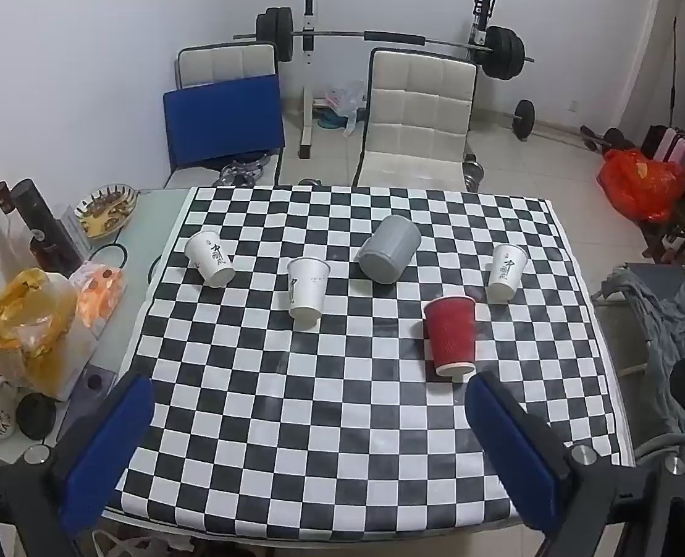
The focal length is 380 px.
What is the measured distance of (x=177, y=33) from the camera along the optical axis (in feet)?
3.735

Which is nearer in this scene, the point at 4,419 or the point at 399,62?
the point at 4,419

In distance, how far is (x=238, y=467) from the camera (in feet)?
1.517

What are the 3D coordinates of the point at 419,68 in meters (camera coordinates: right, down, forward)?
(0.286, -0.733, 1.175)

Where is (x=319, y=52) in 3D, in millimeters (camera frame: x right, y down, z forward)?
(-122, -1393, 2057)

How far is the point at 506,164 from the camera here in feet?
7.282

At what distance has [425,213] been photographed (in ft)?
2.584

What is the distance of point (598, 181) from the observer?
2.236 m

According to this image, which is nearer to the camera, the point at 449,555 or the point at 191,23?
the point at 449,555

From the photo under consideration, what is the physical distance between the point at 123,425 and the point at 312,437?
1.480ft

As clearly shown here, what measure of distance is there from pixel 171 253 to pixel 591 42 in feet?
9.767

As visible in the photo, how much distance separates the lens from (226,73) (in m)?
1.235

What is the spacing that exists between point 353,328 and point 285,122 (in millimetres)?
2093

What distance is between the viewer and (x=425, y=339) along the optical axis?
60.6cm

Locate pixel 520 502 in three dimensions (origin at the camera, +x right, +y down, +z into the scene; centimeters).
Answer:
(4.9, 6.1, 8.2)

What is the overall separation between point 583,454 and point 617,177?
2720 millimetres

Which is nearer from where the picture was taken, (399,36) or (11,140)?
(11,140)

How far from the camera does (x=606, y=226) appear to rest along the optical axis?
1.942 m

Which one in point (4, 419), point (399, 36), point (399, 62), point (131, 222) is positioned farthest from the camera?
point (399, 36)

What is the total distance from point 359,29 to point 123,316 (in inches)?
84.08

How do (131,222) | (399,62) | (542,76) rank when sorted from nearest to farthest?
(131,222)
(399,62)
(542,76)

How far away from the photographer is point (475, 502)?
44.6cm

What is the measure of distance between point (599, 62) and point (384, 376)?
2.968 metres
